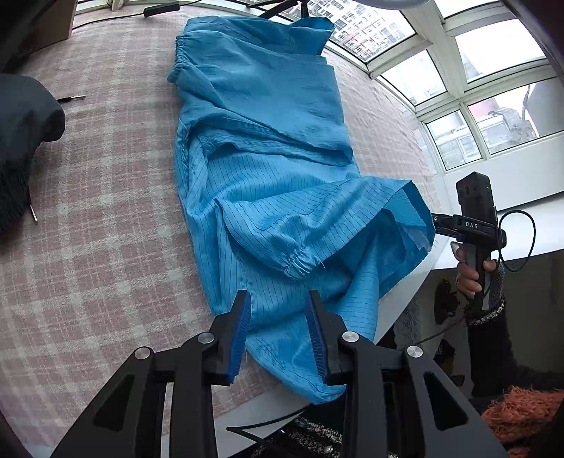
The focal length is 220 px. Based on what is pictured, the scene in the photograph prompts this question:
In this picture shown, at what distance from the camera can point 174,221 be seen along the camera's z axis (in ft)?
0.561

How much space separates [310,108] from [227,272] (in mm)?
274

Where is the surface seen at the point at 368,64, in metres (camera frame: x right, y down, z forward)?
(0.362, -0.704, 0.605)

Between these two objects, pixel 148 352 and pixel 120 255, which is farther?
pixel 120 255

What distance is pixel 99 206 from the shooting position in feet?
0.435

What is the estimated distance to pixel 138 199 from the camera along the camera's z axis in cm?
15.4

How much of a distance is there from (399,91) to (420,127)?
300 millimetres

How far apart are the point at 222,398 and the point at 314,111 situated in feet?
1.288

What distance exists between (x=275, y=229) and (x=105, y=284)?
0.147 metres

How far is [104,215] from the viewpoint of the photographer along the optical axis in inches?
5.32

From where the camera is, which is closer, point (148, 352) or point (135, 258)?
point (148, 352)

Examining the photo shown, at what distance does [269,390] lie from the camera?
0.190 meters

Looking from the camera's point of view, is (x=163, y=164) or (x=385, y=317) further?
(x=385, y=317)

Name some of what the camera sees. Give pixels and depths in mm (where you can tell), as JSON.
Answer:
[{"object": "dark garment", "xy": [25, 141]}, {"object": "desk", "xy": [106, 226], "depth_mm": 135}]

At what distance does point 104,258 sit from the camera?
13.1cm

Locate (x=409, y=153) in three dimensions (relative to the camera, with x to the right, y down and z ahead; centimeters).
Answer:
(45.8, -29.7, 61.9)

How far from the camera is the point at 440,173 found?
3.495ft

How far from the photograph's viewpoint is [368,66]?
23.95 inches
